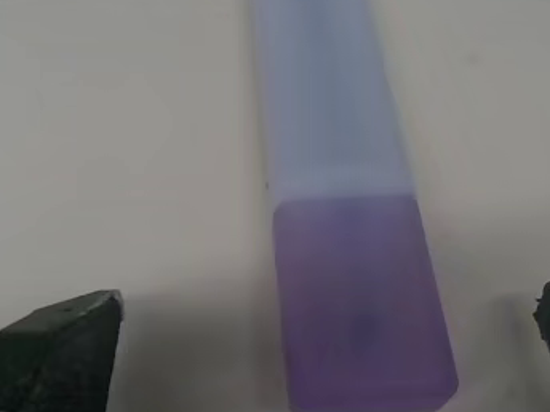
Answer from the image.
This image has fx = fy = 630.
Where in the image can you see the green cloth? No green cloth in this image
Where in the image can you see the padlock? Not in the image
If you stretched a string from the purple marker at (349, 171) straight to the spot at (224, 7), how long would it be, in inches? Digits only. 2.9
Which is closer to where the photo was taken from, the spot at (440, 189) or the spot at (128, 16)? spot at (440, 189)
